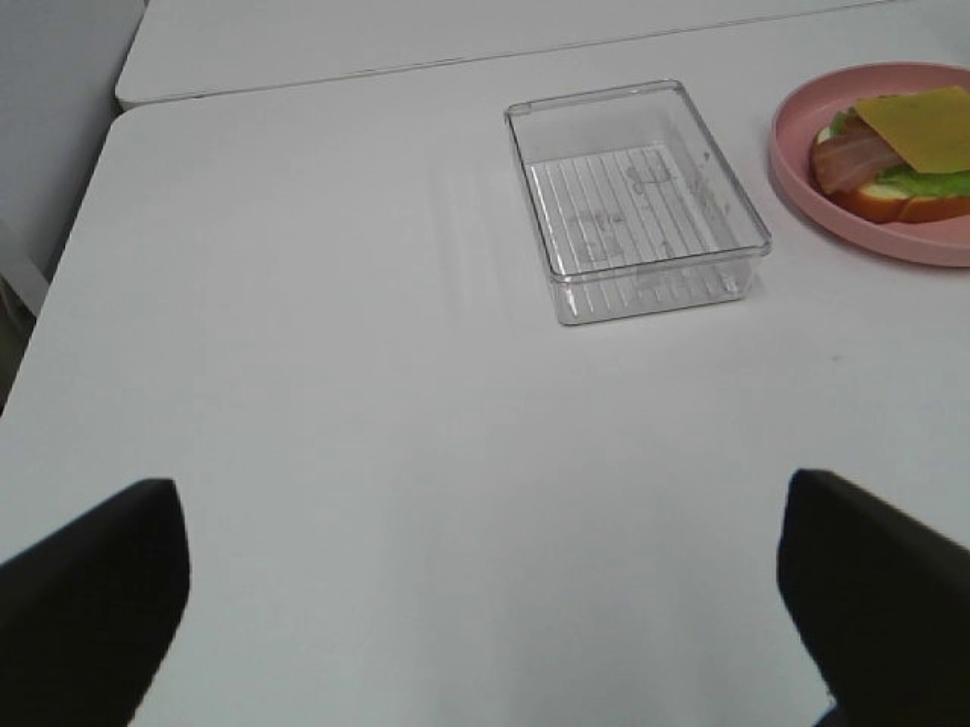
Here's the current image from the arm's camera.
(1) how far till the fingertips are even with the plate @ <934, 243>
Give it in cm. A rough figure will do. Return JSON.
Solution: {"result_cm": 35}
